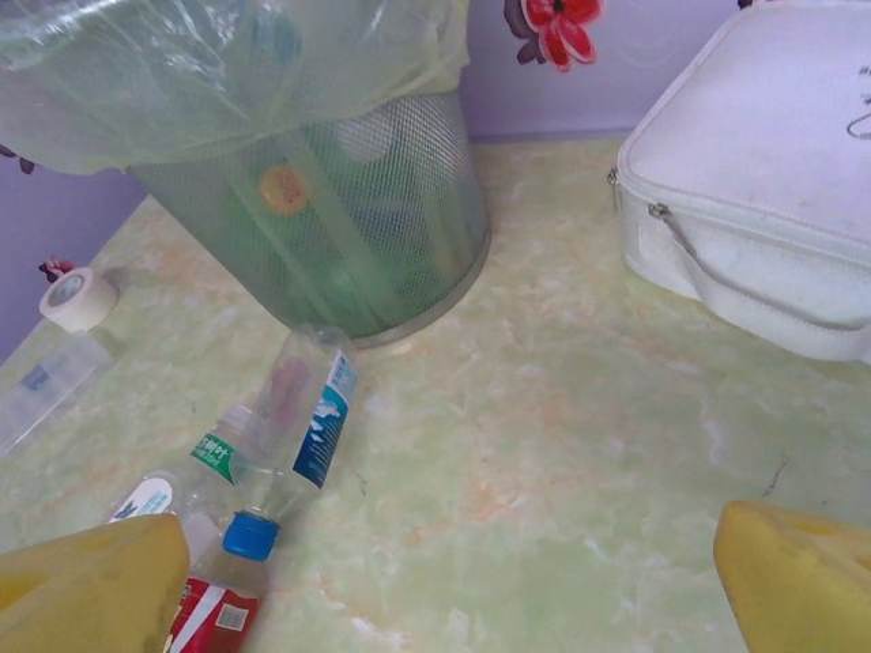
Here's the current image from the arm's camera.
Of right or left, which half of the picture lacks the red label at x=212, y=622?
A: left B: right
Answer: B: right
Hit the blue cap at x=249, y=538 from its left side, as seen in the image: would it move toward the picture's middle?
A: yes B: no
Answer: A: yes
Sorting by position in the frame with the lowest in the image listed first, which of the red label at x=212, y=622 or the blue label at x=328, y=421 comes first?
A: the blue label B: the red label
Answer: B: the red label
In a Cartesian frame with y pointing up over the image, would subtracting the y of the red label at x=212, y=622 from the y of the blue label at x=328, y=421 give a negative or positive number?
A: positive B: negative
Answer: A: positive
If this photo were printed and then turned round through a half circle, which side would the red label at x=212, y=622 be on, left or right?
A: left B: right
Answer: B: right
